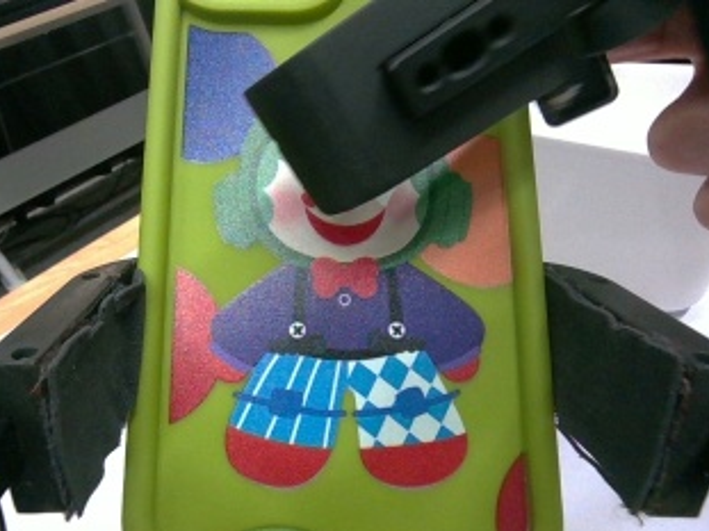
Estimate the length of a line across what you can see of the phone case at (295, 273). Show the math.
True size ≈ 6.6 cm
Edge pixels: (144, 273), (541, 273)
Apparent size = 541 - 144 = 397 px
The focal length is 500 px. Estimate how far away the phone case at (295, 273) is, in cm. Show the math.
Distance = focal length * true size / apparent size = 500 * 6.6 / 397 = 8.3 cm
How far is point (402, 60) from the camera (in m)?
0.069
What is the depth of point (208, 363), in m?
0.081
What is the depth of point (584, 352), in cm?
7.2
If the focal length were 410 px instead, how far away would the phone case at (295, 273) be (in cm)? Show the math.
Distance = focal length * true size / apparent size = 410 * 6.6 / 397 = 6.8 cm
